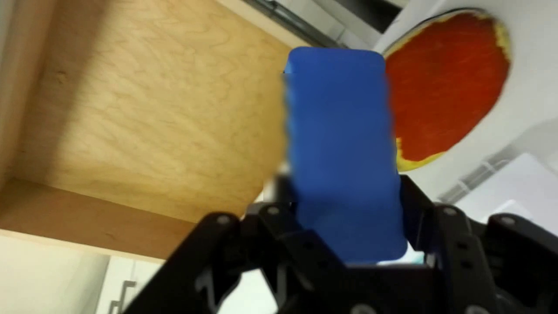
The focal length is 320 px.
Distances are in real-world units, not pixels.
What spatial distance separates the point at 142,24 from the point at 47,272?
143.9 cm

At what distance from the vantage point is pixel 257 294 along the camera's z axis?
61.8 cm

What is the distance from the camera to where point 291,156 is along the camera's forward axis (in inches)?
5.67

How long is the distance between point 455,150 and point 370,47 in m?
0.184

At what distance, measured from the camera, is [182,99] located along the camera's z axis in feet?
1.468

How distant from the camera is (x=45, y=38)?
1.189 ft

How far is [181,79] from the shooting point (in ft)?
1.409

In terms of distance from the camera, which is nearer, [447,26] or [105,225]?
[447,26]

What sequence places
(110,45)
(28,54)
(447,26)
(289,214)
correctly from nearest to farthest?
(289,214) < (447,26) < (28,54) < (110,45)

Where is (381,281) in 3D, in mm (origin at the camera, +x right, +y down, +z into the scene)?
(28, 34, 90)

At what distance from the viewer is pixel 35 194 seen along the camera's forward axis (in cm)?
43.1

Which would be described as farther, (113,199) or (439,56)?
(113,199)

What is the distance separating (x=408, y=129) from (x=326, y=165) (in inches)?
7.90

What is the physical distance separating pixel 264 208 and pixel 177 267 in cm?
4.2

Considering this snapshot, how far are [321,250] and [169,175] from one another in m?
0.465

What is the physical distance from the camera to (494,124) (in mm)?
317

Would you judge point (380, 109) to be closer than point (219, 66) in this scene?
Yes

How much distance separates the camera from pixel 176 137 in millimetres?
481

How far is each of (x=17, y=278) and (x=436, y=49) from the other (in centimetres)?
173.8

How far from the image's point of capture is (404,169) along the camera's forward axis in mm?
344

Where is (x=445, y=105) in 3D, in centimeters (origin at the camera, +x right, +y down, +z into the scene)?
(15.3, -5.0, 29.9)

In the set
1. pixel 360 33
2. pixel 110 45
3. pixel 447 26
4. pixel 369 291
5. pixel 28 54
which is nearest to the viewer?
pixel 369 291

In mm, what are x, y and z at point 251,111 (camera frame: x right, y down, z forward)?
(-45, -70, 477)
